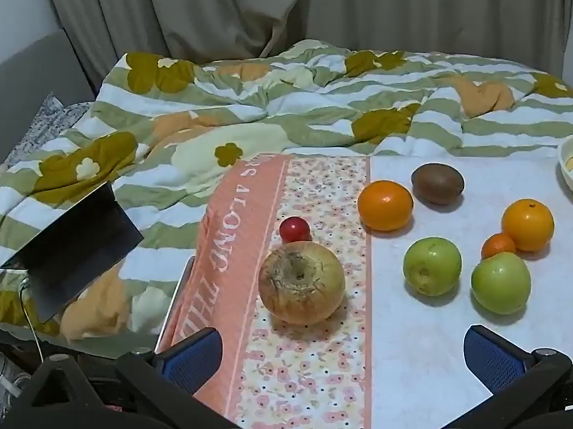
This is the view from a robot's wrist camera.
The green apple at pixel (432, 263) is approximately 5.1 centimeters in width.
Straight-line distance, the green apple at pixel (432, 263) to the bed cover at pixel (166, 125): 88.8 centimeters.
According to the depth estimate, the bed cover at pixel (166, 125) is 91.3 centimeters from the camera.
